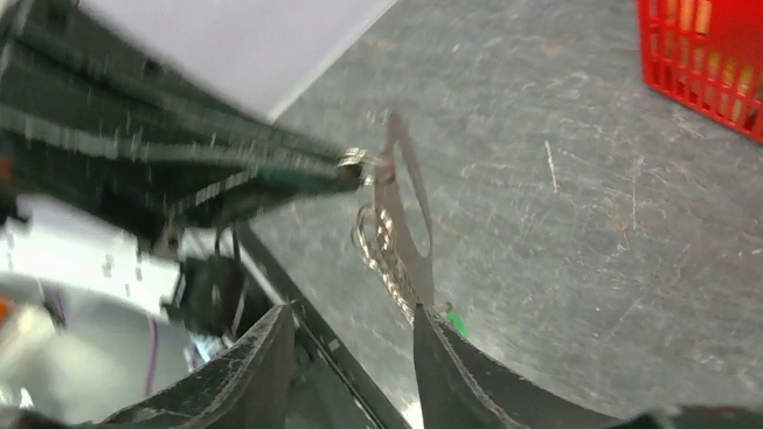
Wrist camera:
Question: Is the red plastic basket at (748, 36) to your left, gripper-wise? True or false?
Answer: False.

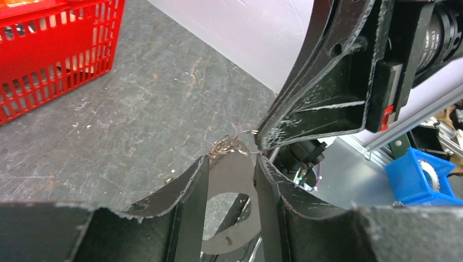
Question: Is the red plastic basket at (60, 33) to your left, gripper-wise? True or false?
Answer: True.

